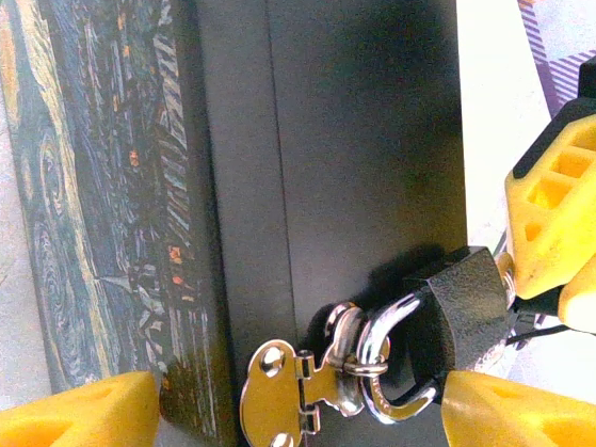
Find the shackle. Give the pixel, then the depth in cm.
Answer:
(391, 308), 9.5 cm

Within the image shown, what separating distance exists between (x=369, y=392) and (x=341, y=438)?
13 millimetres

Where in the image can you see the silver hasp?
[276,404]

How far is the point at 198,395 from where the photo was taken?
0.08 metres

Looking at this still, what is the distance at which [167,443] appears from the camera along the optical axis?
0.10m

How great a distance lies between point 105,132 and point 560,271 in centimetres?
13.5

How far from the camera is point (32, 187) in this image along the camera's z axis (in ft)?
0.56

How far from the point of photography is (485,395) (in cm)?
7.5

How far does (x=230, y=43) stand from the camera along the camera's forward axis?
74mm

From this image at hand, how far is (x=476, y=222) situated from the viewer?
0.47 meters

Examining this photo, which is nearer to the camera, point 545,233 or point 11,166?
point 545,233

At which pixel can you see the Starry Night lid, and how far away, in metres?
(91, 191), 0.113 metres

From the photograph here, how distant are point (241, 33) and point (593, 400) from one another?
952mm

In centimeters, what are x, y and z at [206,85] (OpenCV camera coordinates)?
(-1.5, -2.3, 7.1)

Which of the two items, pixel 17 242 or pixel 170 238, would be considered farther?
pixel 17 242

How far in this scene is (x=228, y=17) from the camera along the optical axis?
0.07 meters

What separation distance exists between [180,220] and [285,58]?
37 mm

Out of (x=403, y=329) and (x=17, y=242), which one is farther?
(x=17, y=242)

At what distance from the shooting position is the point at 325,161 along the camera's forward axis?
3.47 inches

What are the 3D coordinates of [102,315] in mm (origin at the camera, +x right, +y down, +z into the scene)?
(-56, 26, 119)
